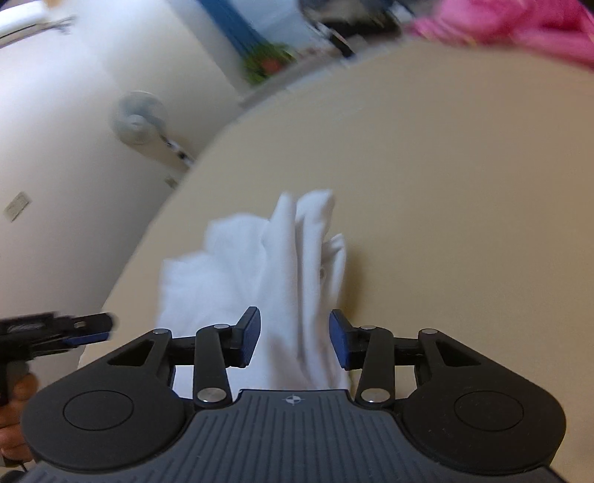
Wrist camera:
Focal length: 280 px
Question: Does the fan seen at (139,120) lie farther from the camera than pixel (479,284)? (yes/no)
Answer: yes

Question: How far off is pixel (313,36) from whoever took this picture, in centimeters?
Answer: roughly 156.2 centimeters

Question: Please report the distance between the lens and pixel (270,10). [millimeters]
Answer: roughly 1797 millimeters

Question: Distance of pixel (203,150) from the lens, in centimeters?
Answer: roughly 213.5 centimeters

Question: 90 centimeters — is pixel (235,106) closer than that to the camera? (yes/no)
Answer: no

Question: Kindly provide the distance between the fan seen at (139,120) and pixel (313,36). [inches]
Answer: roughly 54.5 inches

